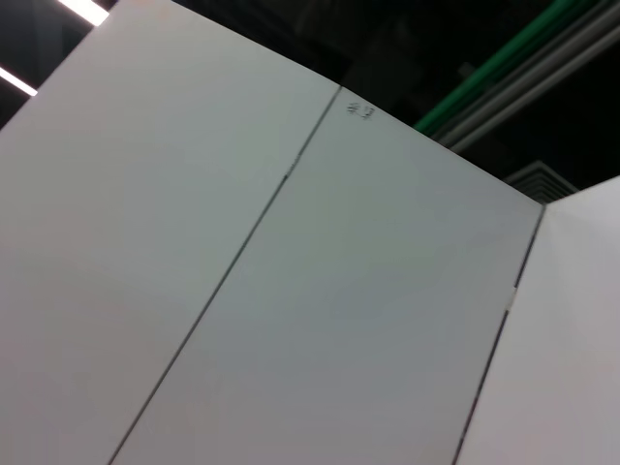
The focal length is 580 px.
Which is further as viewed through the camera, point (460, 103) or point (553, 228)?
point (460, 103)

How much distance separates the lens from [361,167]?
93.2 cm

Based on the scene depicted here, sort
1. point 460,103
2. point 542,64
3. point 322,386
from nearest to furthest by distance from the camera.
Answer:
point 322,386
point 542,64
point 460,103

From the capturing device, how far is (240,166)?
2.903ft

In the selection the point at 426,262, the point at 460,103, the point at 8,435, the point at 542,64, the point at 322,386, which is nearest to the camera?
the point at 8,435

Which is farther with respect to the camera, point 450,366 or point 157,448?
point 450,366

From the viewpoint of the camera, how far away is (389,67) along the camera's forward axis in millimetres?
2972

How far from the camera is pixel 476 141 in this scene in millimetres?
2738

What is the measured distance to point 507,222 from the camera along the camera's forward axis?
0.966 m

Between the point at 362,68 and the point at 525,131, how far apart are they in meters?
0.880

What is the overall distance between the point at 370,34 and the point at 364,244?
2205mm

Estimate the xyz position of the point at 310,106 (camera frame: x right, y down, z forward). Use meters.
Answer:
(-0.010, -0.208, 0.951)

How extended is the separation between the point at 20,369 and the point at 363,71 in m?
2.637

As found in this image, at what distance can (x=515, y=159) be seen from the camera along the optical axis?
297.3cm

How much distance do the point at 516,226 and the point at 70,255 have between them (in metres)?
0.683

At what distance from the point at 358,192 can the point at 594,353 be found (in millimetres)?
395

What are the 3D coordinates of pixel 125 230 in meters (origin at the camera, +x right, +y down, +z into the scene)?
(-0.264, -0.006, 0.814)

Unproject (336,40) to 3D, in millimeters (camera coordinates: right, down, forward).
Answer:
(101, -983, 2985)

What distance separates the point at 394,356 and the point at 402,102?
8.156ft

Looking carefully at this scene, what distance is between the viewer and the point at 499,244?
3.113ft

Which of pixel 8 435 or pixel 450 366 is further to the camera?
pixel 450 366

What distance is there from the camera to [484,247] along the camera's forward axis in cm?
94.1

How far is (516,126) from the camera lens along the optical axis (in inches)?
109.04
